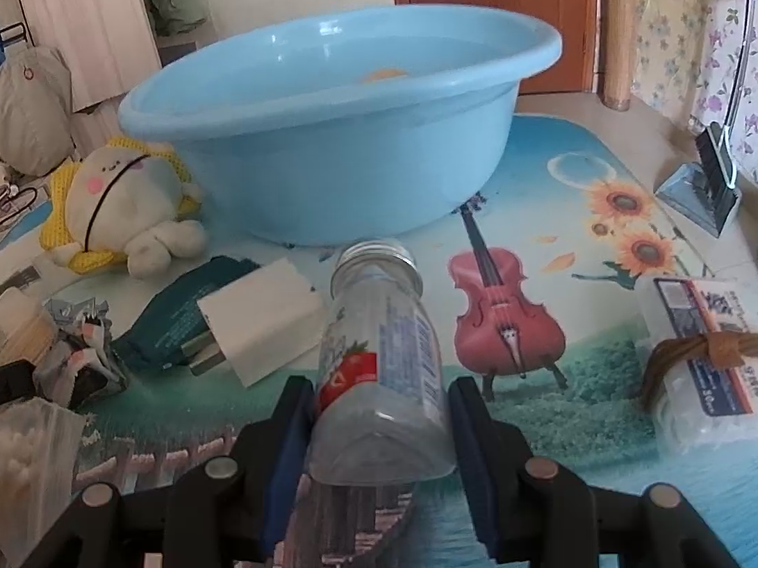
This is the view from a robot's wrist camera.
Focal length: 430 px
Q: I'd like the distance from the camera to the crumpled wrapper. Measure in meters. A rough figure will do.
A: about 0.13 metres
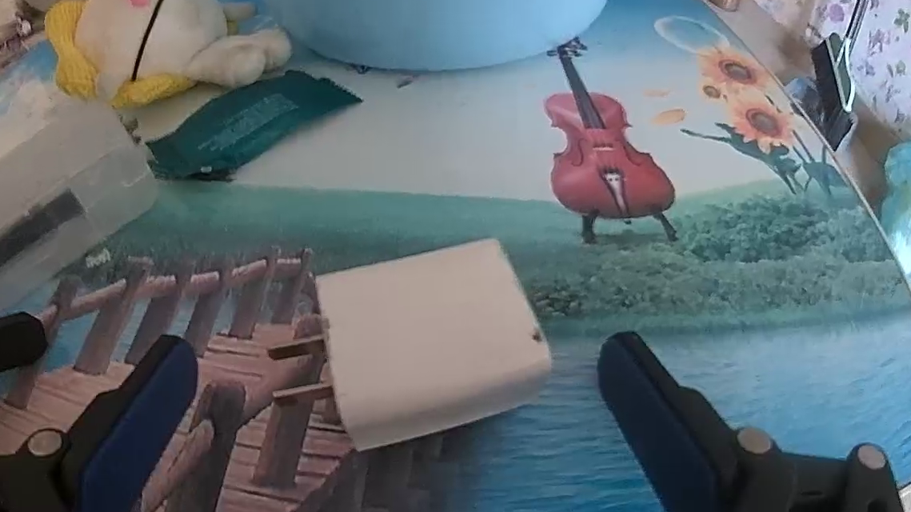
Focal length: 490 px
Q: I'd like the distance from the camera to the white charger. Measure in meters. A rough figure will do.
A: about 0.10 metres
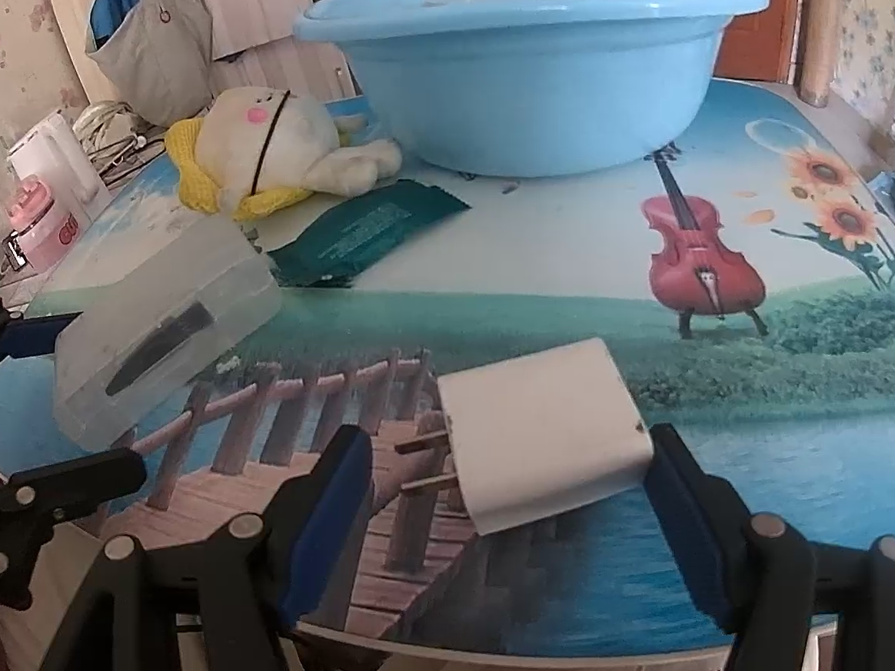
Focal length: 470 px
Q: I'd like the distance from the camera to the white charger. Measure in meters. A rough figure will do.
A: about 0.10 metres
